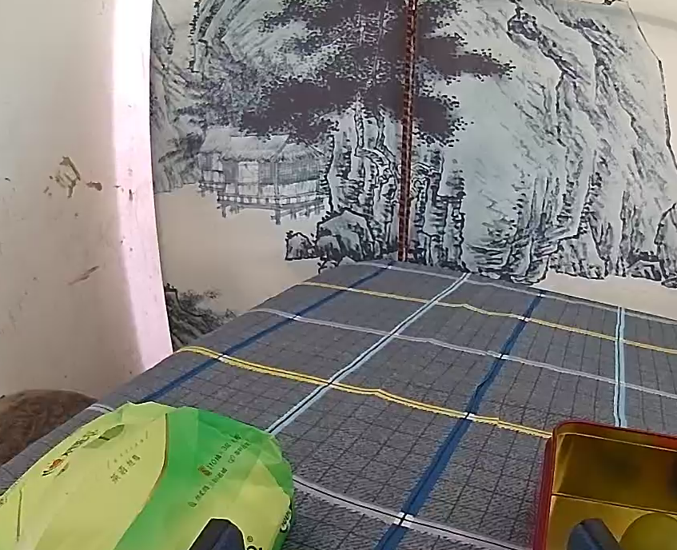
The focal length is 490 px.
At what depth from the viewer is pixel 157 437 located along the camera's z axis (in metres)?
0.18

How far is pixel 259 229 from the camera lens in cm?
84.8

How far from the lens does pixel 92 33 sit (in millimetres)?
793

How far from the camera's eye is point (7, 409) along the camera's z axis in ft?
2.28

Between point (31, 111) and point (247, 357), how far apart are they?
68.7 centimetres

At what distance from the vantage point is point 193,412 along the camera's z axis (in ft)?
0.68

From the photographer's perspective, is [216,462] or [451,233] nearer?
[216,462]

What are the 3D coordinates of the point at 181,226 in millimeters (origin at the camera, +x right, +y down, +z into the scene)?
(-299, -102, 909)

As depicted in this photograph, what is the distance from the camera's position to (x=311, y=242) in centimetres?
81.8

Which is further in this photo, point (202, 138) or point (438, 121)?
point (202, 138)

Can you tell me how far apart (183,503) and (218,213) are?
2.475 ft

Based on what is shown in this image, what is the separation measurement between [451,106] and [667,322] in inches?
16.38

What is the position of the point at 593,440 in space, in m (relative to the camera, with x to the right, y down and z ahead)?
(0.123, 0.076, 0.205)

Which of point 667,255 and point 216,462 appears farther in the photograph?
point 667,255

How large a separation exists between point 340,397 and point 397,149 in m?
0.48

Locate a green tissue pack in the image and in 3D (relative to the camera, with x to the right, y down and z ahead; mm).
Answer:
(122,538), at (-75, 81, 135)

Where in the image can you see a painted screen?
[490,91]

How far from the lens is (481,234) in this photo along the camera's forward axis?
711mm

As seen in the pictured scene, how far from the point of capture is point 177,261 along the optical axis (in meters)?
0.94
